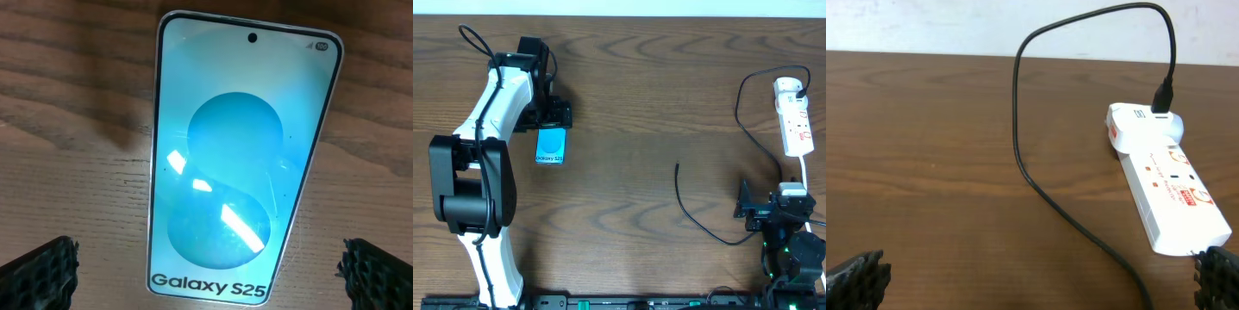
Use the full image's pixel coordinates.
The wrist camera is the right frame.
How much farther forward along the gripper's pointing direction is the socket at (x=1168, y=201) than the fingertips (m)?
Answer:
Roughly 0.150 meters.
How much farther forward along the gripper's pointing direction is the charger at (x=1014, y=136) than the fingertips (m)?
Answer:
Roughly 0.265 meters.
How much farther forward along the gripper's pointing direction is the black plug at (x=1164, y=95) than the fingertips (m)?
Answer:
Roughly 0.234 meters.
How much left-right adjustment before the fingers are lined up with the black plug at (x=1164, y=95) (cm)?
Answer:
Maybe 12.4 centimeters right.
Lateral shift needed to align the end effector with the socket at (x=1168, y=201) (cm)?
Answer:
10.8 centimeters right, more or less.
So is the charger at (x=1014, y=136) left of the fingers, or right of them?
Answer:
I'd say left.
